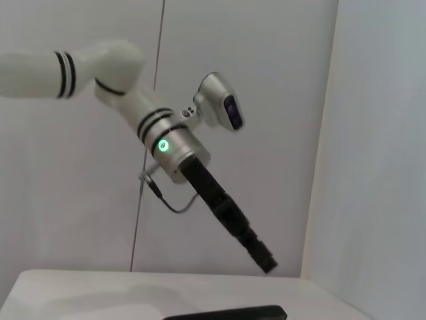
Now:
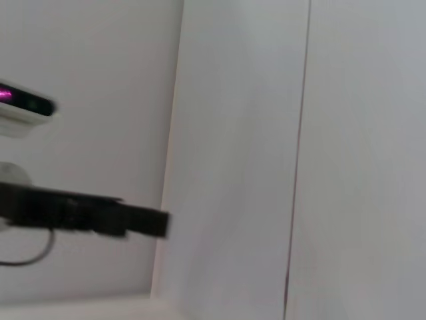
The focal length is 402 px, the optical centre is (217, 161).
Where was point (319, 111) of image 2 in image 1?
out of view
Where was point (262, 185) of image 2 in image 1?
out of view
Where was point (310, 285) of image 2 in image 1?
out of view
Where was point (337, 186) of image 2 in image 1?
out of view
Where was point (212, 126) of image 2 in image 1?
[377, 101]
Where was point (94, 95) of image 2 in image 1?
[255, 75]
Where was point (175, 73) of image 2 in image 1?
[331, 50]
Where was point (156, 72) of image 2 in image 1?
[312, 51]
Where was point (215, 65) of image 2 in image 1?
[381, 38]
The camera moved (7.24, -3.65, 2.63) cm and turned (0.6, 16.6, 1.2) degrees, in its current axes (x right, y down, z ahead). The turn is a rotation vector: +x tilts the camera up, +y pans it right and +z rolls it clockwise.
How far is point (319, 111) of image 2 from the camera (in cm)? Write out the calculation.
In image 1: out of view, so can't triangulate
Estimated depth ≈ 54.3 cm
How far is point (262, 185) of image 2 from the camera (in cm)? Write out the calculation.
In image 1: out of view, so can't triangulate
Estimated depth ≈ 62.3 cm
